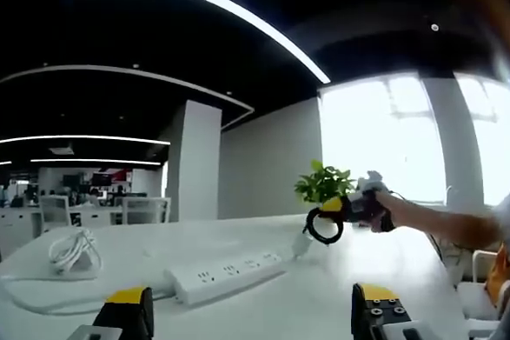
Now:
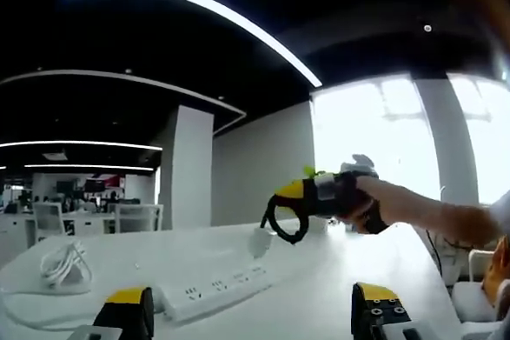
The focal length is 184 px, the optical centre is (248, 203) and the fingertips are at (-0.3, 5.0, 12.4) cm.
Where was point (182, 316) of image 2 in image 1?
[193, 299]
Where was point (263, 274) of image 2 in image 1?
[274, 261]
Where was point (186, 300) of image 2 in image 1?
[199, 283]
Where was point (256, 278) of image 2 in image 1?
[267, 264]
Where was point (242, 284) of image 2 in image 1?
[254, 270]
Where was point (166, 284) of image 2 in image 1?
[178, 269]
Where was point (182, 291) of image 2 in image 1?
[194, 275]
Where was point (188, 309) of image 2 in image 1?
[200, 292]
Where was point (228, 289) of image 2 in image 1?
[240, 273]
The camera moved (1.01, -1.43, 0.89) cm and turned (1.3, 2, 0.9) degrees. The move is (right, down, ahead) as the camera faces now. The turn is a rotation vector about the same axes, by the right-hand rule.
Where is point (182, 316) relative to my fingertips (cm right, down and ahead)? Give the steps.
Same point in image 1: (193, 299)
Lens distortion: too large to triangulate
Depth ≈ 18.9 cm
Right of the camera ≈ -8.3 cm
Down from the camera ≈ 14.1 cm
From the fingertips = (right, down, depth) - fingertips = (-8.3, 14.1, 18.9) - (-0.3, 5.0, 12.4) = (-8.0, 9.1, 6.5) cm
Would the fingertips close on that exact spot? no
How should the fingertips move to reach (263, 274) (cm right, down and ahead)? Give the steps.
Same point in image 1: (274, 261)
Lens distortion: small
Corrected for the turn = (274, 261) rotated by (-1.3, -2, -0.9) degrees = (269, 265)
Disparity in y = 265 - 274 = -9 px, too small to triangulate
Depth ≈ 30.5 cm
Right of the camera ≈ 2.7 cm
Down from the camera ≈ 12.3 cm
From the fingertips = (right, down, depth) - fingertips = (2.7, 12.3, 30.5) - (-0.3, 5.0, 12.4) = (3.0, 7.3, 18.1) cm
Would the fingertips close on that exact spot? no
